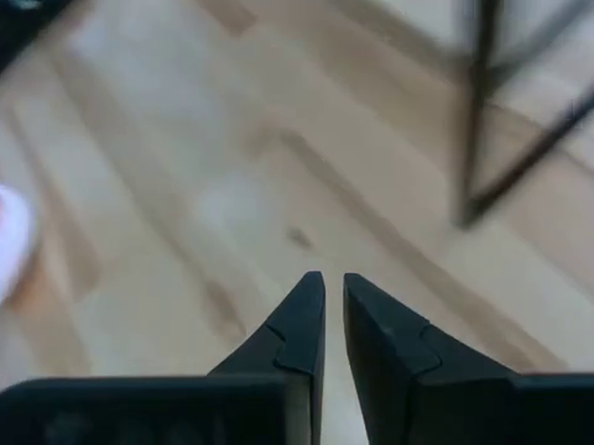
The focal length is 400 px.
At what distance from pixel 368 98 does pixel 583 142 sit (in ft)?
0.428

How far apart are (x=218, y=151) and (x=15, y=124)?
0.239 m

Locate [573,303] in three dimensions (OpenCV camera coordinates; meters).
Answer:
(0.142, 0.042, 0.203)

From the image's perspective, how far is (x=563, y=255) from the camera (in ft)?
0.691

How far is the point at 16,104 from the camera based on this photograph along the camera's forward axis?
0.405 meters

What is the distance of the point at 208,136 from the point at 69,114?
0.158m

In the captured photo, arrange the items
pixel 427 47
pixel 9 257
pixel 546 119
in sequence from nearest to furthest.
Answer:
pixel 546 119, pixel 427 47, pixel 9 257

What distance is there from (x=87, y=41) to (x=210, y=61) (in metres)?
0.155

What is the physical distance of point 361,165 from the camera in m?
0.263

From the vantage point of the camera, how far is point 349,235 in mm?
253

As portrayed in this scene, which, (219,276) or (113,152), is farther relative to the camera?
(113,152)

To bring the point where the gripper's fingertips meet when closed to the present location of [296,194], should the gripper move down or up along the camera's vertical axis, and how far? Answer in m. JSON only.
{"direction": "up", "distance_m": 0.037}

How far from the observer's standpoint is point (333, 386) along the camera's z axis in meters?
0.232

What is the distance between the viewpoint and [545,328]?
20.5 cm

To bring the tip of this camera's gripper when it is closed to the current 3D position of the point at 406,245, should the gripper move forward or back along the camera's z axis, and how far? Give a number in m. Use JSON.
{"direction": "forward", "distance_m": 0.131}

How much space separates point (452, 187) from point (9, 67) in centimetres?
46.0

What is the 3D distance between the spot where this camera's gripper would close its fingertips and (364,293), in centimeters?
1.7

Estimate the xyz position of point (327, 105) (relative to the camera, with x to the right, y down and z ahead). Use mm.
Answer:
(21, -82, 284)

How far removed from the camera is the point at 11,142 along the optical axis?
0.391 m

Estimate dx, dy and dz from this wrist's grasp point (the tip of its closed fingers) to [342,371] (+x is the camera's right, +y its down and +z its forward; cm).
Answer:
(1.3, 6.8, 12.4)

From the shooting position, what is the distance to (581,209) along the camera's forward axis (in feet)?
0.700

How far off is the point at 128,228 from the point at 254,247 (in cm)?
11.0

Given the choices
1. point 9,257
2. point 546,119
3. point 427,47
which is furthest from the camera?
point 9,257

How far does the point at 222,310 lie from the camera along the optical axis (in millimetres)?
268

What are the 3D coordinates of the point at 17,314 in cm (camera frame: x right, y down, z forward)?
(-22.5, 7.4, 32.8)

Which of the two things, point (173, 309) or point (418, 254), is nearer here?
point (418, 254)
